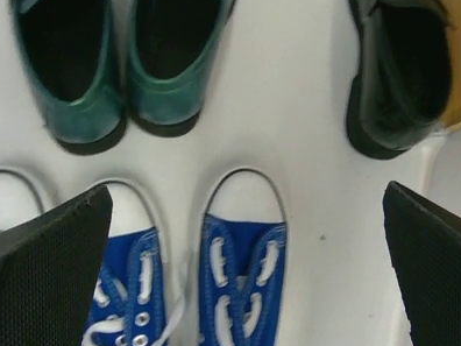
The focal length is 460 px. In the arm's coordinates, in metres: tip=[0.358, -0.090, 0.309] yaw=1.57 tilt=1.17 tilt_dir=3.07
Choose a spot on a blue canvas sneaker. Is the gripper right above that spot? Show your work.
Blue canvas sneaker: pixel (243, 235)
Spot straight below the gripper: (192, 243)
Gap right in the image ≈ 0.042 m
Gap up in the image ≈ 0.004 m
Image right, in the arm's axes = (cos(yaw), sin(yaw)) = (cos(1.57), sin(1.57)) = (0.001, 1.000)
Image up, in the arm's axes = (-sin(yaw), cos(yaw)) = (-1.000, 0.001)
Move = gap right * image right + gap up * image up = 0.042 * (0.001, 1.000) + 0.004 * (-1.000, 0.001) = (-0.004, 0.042) m
New position = tip + move = (0.358, -0.090) + (-0.004, 0.042) = (0.354, -0.048) m
Length of the move = sqrt((-0.004)^2 + 0.042^2) = 0.042 m
Lined up (within 0.02 m)? 0.042 >= 0.02, so no
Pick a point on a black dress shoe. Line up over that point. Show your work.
Black dress shoe: pixel (401, 86)
Spot straight below the gripper: (192, 243)
Gap right in the image ≈ 0.173 m
Gap up in the image ≈ 0.131 m
Image right, in the arm's axes = (cos(yaw), sin(yaw)) = (cos(1.57), sin(1.57)) = (0.001, 1.000)
Image up, in the arm's axes = (-sin(yaw), cos(yaw)) = (-1.000, 0.001)
Move = gap right * image right + gap up * image up = 0.173 * (0.001, 1.000) + 0.131 * (-1.000, 0.001) = (-0.131, 0.173) m
New position = tip + move = (0.358, -0.090) + (-0.131, 0.173) = (0.227, 0.083) m
Length of the move = sqrt((-0.131)^2 + 0.173^2) = 0.217 m
Lined up to begin with (within 0.02 m)? 0.217 >= 0.02, so no
